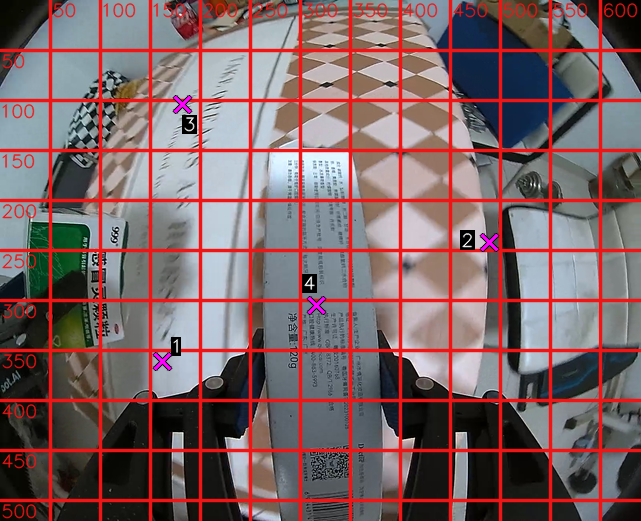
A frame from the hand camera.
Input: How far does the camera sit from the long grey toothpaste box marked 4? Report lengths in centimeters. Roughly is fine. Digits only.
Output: 10
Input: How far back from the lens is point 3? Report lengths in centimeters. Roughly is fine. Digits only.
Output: 29
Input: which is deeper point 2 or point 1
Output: point 2
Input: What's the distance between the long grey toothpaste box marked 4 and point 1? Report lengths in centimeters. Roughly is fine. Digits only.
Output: 24
